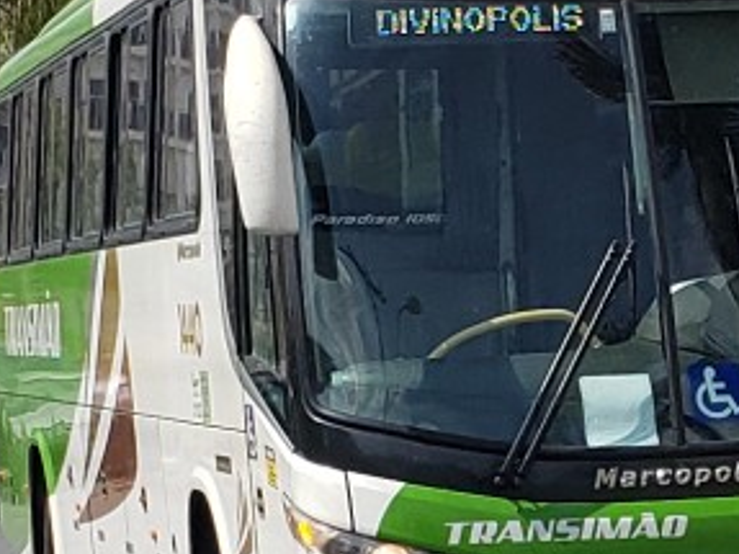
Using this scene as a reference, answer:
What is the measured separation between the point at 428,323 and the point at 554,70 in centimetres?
110

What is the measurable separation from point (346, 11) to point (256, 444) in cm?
167

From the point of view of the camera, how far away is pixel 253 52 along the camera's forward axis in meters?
10.3

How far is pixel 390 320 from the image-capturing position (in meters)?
10.2

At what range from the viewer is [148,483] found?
1361cm

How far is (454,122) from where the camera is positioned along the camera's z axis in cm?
1044

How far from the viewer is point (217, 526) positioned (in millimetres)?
11777

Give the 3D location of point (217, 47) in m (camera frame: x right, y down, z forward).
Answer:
(-0.61, -0.93, 11.59)

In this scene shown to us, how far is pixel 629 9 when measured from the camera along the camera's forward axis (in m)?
10.6

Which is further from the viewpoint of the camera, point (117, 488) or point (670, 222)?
point (117, 488)

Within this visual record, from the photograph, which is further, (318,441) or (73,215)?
(73,215)

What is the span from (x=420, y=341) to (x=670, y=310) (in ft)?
2.97

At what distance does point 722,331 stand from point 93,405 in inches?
223

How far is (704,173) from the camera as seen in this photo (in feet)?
34.2

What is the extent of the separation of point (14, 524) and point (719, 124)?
9343mm

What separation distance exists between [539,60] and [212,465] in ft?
7.97

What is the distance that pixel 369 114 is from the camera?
10.4m

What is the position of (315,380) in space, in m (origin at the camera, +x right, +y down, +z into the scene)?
(-0.19, 0.37, 10.19)

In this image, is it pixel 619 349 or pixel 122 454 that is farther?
pixel 122 454

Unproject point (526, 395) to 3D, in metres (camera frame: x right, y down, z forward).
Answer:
(0.55, 0.42, 10.05)

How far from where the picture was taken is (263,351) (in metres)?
10.7
